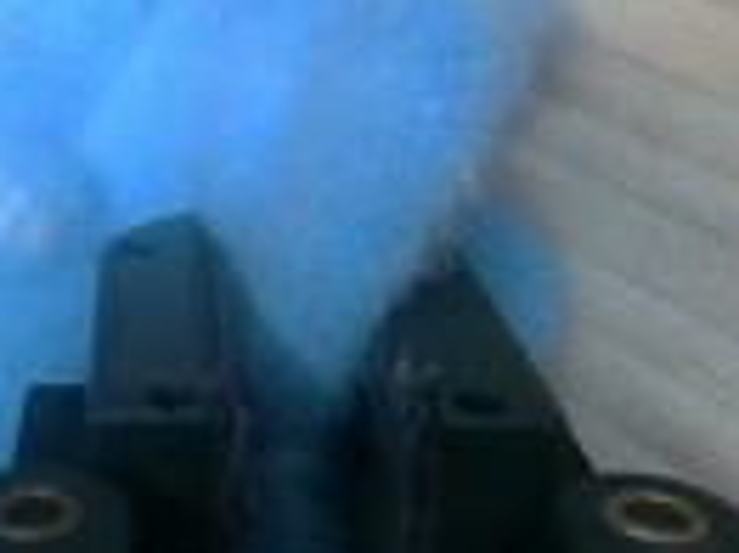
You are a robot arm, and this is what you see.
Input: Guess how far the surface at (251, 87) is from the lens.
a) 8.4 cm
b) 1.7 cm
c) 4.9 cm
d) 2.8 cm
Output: a
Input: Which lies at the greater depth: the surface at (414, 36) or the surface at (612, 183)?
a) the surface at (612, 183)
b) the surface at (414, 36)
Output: a
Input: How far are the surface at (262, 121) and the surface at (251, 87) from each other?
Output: 0.3 cm.
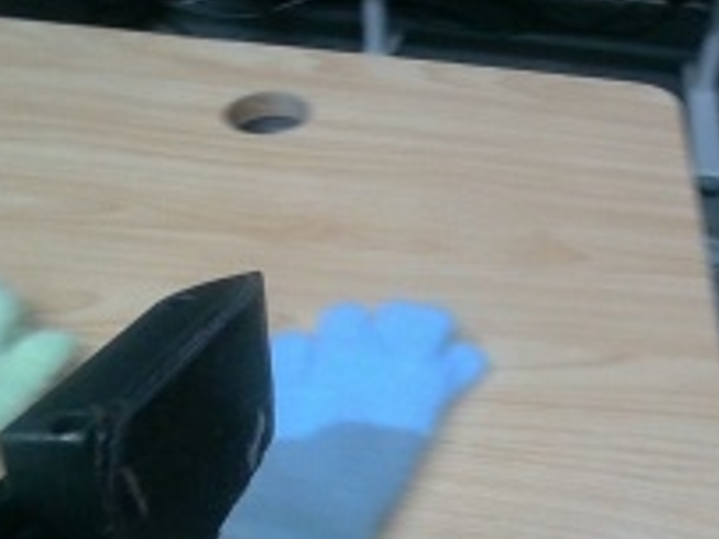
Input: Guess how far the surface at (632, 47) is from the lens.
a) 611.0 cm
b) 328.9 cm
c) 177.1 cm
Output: c
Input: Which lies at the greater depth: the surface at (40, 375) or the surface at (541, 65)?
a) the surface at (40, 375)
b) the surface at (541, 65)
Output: b
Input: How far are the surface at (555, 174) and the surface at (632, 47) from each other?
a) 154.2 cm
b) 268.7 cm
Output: a
